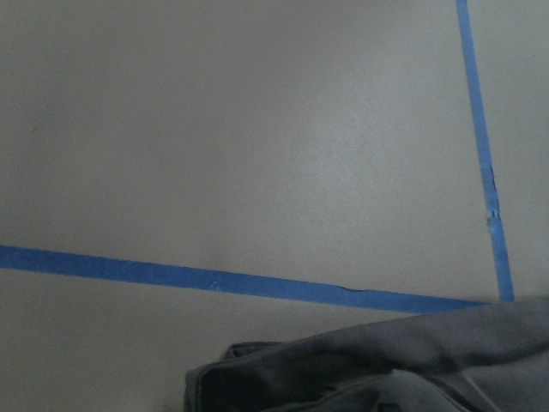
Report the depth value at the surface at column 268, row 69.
The camera is 25 cm from the surface at column 268, row 69.
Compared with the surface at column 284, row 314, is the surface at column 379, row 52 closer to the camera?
nope
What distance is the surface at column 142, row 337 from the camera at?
The surface at column 142, row 337 sits about 18 cm away.
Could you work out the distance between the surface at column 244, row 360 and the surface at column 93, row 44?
Straight line: 19 cm.
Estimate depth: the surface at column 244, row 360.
It's roughly 18 cm from the lens.
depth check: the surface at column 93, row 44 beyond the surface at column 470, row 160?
nope
